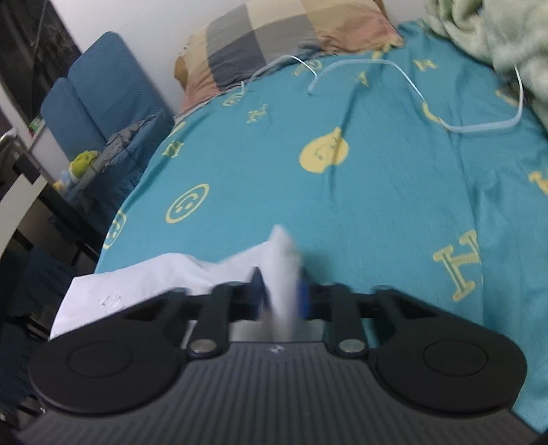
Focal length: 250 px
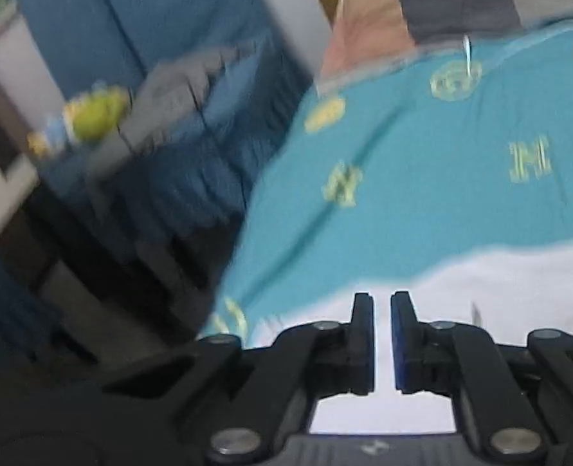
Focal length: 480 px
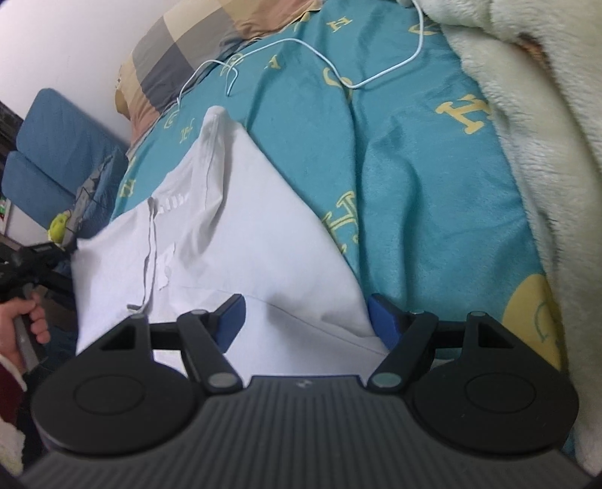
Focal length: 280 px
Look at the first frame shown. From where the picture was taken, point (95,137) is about 100.5 cm away.
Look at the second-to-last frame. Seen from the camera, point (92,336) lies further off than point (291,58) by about 19.1 cm.
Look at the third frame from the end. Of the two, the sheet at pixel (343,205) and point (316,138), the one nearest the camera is the sheet at pixel (343,205).
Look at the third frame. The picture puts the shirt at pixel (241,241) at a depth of 22.7 cm.
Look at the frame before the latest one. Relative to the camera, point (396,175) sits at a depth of 48.7 cm.
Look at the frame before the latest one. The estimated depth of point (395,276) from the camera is 40.0 cm.
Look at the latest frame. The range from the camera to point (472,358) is 5.8 cm.
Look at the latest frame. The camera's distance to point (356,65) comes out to 29.9 cm.
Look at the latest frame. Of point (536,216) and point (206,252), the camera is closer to point (536,216).
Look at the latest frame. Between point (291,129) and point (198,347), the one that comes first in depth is point (198,347).
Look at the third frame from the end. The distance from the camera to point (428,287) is 14.5 cm.
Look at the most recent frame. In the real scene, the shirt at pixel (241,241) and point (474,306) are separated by 17.9 cm, point to point.
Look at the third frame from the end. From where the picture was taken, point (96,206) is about 85.4 cm away.
